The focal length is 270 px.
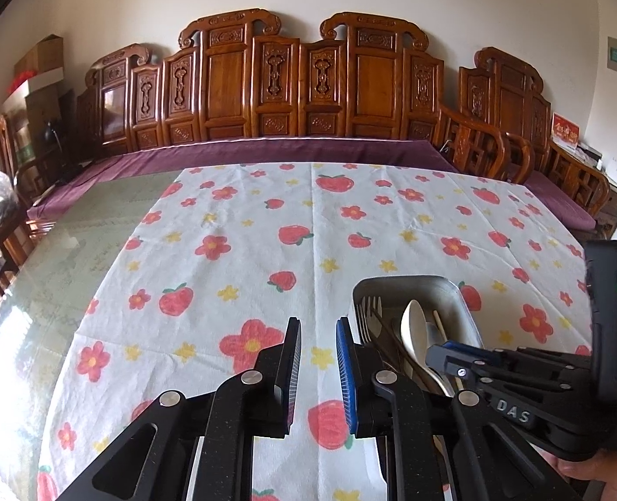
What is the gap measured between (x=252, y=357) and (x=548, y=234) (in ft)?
2.15

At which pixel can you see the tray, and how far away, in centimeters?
(407,283), 27.8 centimeters

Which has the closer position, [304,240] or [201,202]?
[304,240]

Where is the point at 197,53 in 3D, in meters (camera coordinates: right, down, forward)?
(-0.556, -0.972, 0.978)

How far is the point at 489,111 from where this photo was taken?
41.23 inches

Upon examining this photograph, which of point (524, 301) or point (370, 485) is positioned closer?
point (370, 485)

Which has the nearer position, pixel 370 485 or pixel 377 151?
pixel 370 485

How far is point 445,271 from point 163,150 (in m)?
1.29

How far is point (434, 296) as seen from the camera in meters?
0.28

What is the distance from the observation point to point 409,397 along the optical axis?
0.214 feet

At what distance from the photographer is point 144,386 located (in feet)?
0.72

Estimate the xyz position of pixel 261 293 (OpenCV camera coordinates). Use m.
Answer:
(-0.058, 0.052, 0.326)

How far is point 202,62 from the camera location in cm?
100.3

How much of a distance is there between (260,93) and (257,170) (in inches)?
28.97

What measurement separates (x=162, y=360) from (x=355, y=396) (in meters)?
0.26

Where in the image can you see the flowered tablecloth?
(275, 233)

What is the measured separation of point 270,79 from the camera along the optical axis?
3.479 ft

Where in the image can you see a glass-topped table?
(79, 241)

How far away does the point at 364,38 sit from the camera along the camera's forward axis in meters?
0.95

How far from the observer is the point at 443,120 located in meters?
1.05

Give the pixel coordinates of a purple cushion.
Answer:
[275,149]
